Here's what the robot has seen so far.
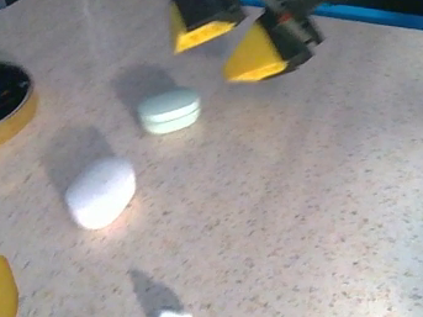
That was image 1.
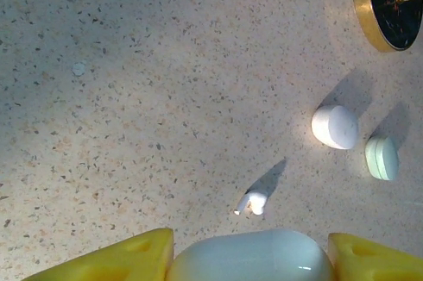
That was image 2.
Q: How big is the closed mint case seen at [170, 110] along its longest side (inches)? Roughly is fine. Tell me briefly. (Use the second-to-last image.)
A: It's about 2 inches long.
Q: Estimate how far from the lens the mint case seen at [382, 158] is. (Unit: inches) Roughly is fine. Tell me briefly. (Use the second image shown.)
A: The depth is 16 inches.
